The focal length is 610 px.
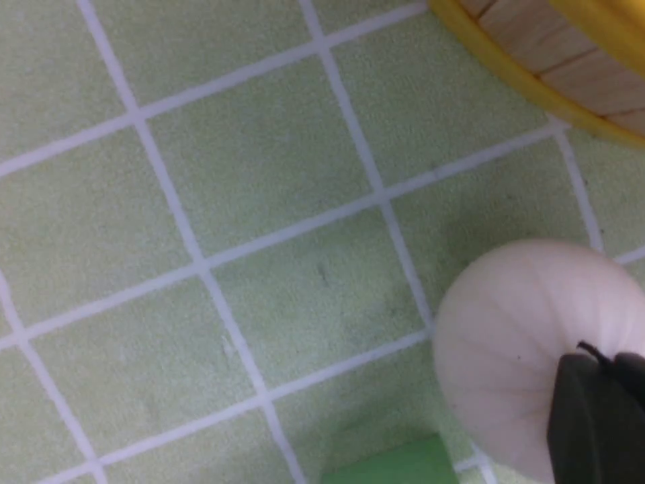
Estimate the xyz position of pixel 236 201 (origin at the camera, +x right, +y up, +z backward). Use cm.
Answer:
(-2.1, 1.0, -15.2)

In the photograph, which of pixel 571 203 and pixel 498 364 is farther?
pixel 571 203

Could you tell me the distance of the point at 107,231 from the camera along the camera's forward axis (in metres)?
0.153

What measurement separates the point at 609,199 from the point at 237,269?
97 mm

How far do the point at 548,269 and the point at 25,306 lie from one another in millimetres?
125

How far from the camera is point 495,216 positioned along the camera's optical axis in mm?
153

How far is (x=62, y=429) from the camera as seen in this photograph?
16.0cm

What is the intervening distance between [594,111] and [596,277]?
3.8 cm

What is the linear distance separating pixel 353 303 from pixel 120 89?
7.7 cm

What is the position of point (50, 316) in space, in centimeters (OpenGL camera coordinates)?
(-6.7, -1.8, -15.6)

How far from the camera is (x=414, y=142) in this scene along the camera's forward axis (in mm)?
150

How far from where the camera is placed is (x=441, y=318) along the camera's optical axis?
0.136 meters

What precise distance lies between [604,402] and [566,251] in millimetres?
44

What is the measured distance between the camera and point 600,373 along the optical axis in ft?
0.338

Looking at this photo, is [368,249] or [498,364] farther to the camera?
[368,249]

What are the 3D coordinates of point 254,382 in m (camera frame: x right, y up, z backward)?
(-0.017, -0.036, -0.158)

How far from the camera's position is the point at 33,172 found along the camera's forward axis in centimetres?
15.1

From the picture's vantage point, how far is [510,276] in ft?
0.418

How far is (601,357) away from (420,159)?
6.5 cm

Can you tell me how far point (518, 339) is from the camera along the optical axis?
121 millimetres
